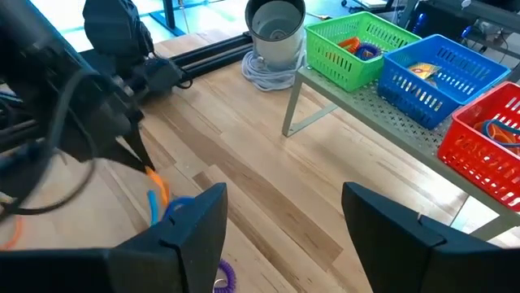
> To centre the red basket seen at x=486, y=163 in a zoomed-in view, which direction should the view window pan, right or left?
(A) right
(B) left
(A)
> Which way should the camera pan to bring the blue basket seen at x=468, y=74 to the middle of the frame: right or left?
(A) right
(B) left
(A)
